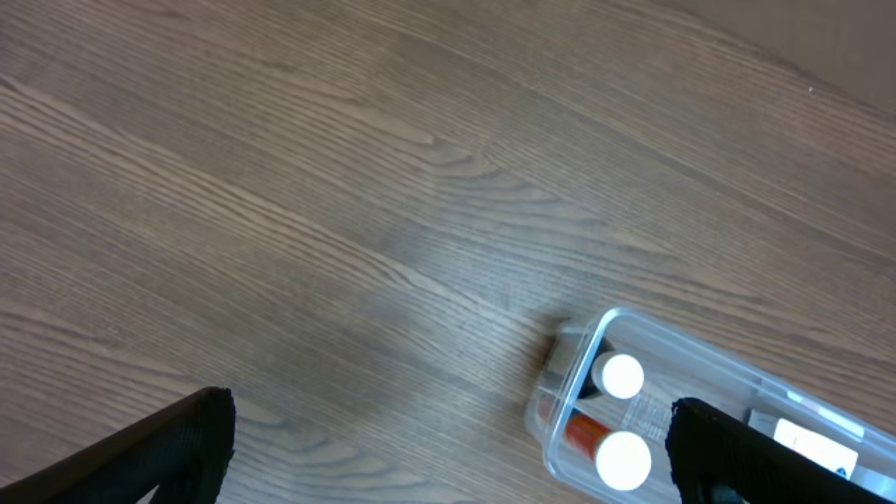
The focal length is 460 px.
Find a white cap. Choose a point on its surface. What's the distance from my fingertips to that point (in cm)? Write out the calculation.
Where the fingertips would meet: at (445, 414), depth ≈ 9.5 cm
White cap: at (623, 461), depth ≈ 27.6 cm
Forward = object depth - fingertip depth = 27.6 - 9.5 = 18.1 cm
Right of the fingertips ≈ 10.7 cm
Down from the fingertips ≈ 9.4 cm
Straight-line distance = √(forward² + right² + down²) = √(18.1² + 10.7² + 9.4²) = 23.0 cm
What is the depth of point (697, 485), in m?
0.085
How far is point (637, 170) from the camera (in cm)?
45.5
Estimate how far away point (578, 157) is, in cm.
44.8
